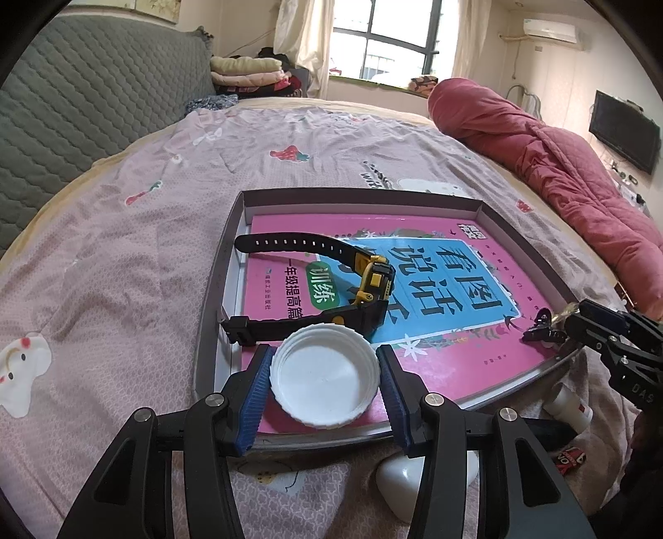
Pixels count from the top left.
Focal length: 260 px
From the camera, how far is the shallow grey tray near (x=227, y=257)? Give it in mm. 174
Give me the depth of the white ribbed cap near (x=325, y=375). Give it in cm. 11
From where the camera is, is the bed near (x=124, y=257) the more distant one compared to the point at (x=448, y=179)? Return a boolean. false
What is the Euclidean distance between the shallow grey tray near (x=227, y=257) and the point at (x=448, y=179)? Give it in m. 0.45
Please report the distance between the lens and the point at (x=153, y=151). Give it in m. 0.39
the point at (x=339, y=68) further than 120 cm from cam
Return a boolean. true
